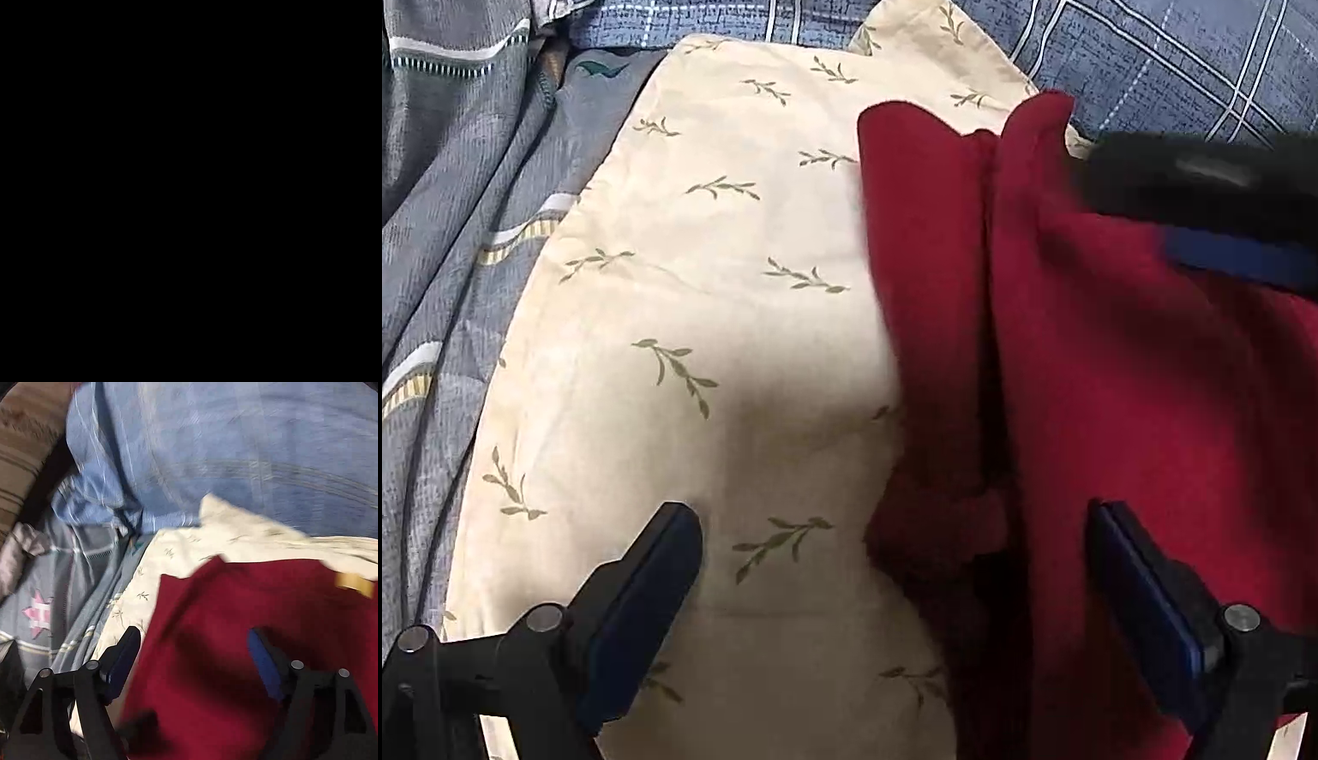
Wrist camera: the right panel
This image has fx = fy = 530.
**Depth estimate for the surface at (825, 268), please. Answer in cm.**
15.3 cm.

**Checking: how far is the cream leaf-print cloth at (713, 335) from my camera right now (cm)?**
13.5 cm.

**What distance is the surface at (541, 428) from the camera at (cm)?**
12.0 cm or so.

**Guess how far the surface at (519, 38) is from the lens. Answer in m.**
It's 0.174 m away.

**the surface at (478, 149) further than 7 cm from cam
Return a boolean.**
true

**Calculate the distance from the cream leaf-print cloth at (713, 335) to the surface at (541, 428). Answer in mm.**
Close to 53 mm.

